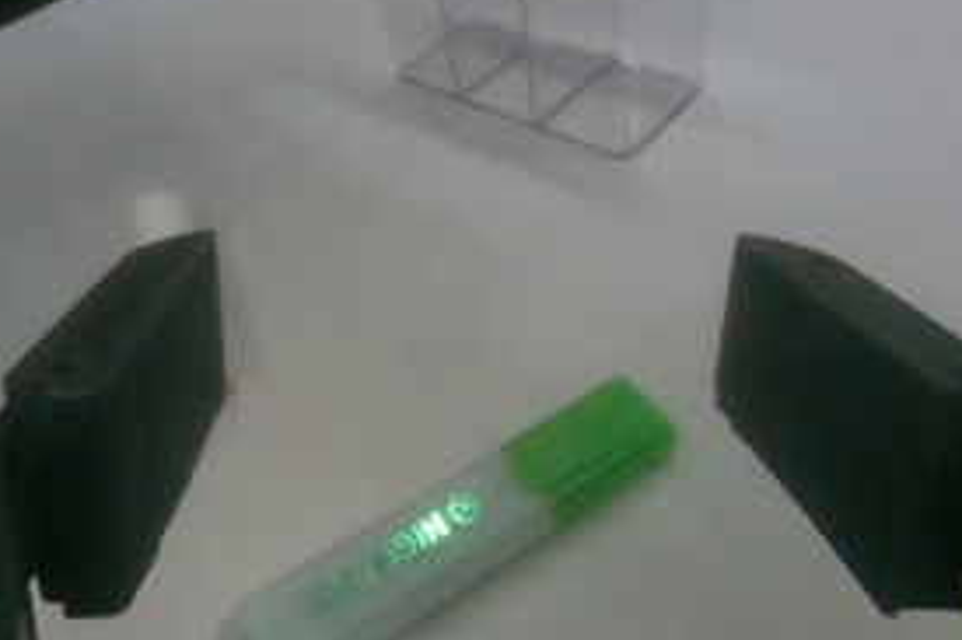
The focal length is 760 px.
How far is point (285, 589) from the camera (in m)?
0.18
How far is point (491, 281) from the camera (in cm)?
25.5
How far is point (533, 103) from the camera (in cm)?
30.2
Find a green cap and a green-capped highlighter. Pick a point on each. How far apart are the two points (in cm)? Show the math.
Green cap: at (606, 438), depth ≈ 19.1 cm
Green-capped highlighter: at (348, 603), depth ≈ 17.2 cm
Offset in the image plane ≈ 7.1 cm
Depth offset = 19.1 - 17.2 = 1.9 cm
Distance = sqrt(offset in the image plane^2 + depth offset^2) = sqrt(7.1^2 + 1.9^2) = 7.3 cm
